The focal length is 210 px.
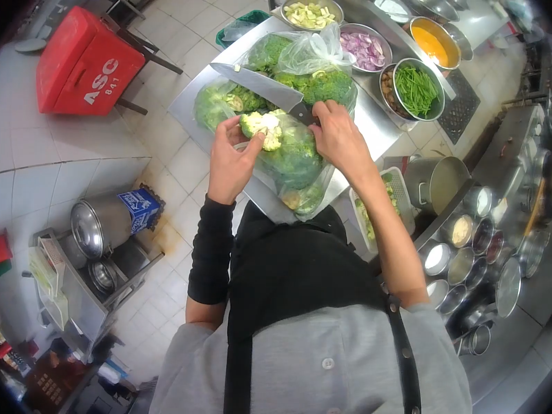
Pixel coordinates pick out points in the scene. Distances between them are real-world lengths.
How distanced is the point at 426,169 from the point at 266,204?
0.79 meters

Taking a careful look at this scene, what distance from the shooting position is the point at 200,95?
0.42 metres

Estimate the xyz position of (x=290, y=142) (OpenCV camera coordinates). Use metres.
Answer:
(0.027, -0.121, 0.385)

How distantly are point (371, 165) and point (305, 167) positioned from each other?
122 millimetres

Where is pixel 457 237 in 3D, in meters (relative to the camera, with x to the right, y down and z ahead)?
(0.677, 0.109, 0.572)

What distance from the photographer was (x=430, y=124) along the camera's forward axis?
1.34 m

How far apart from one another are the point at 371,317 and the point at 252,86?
0.49 metres

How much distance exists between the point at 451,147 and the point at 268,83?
1862 mm

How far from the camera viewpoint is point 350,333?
19.3cm

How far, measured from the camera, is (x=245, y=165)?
11.88 inches

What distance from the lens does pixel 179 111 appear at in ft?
1.91

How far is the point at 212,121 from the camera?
43.5 centimetres

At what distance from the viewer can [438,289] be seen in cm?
63.6

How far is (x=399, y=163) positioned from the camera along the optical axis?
3.799 ft

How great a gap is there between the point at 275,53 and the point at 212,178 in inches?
12.09

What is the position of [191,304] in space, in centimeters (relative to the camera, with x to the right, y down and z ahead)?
(-16.6, 18.6, 35.6)

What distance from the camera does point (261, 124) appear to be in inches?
13.16

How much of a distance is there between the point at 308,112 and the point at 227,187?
0.752 ft
